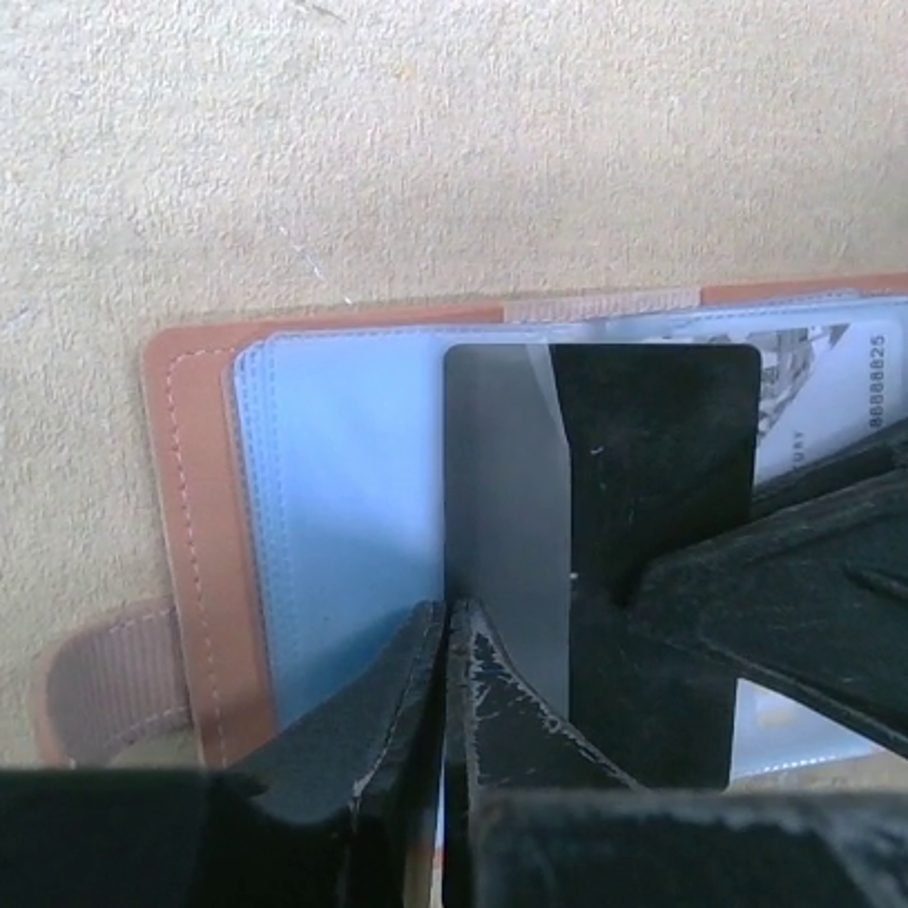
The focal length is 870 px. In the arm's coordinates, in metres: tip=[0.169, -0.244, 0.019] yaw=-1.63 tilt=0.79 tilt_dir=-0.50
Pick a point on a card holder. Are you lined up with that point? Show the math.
Card holder: pixel (195, 534)
Spot straight below the gripper: (431, 607)
Offset right in the picture ≈ -0.040 m
Offset up in the picture ≈ 0.017 m
Picture right, in the arm's axes = (cos(yaw), sin(yaw)) = (cos(-1.63), sin(-1.63)) = (-0.059, -0.998)
Picture up, in the arm's axes = (-sin(yaw), cos(yaw)) = (0.998, -0.059)
Move = offset right * picture right + offset up * picture up = -0.040 * (-0.059, -0.998) + 0.017 * (0.998, -0.059) = (0.019, 0.039) m
Goal = tip + move = (0.169, -0.244) + (0.019, 0.039) = (0.188, -0.205) m
Distance to move = sqrt(0.019^2 + 0.039^2) = 0.043 m
Lined up (within 0.02 m)? 0.043 >= 0.02, so no
